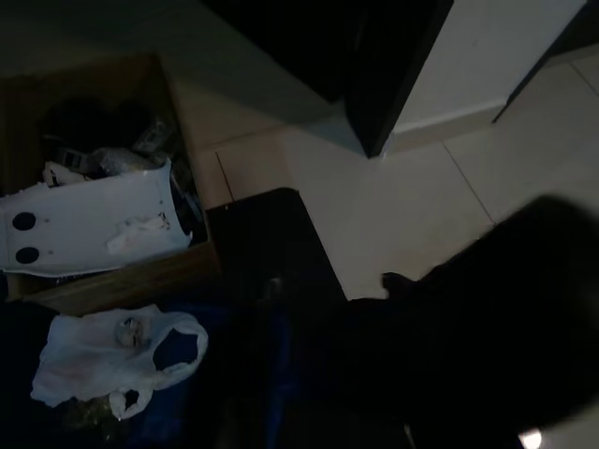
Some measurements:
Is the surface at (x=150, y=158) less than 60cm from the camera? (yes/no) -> no
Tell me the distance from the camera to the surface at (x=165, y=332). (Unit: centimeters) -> 67.1cm
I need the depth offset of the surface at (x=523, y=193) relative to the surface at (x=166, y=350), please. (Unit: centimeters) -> 21.6cm
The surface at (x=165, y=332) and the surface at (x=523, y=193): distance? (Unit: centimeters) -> 84.3cm
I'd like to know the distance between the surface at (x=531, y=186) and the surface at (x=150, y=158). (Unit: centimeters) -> 86.8cm
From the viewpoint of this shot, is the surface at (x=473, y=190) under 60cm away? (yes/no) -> no
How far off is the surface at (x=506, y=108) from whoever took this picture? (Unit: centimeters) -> 94.2cm
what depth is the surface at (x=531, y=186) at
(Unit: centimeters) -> 90.3cm
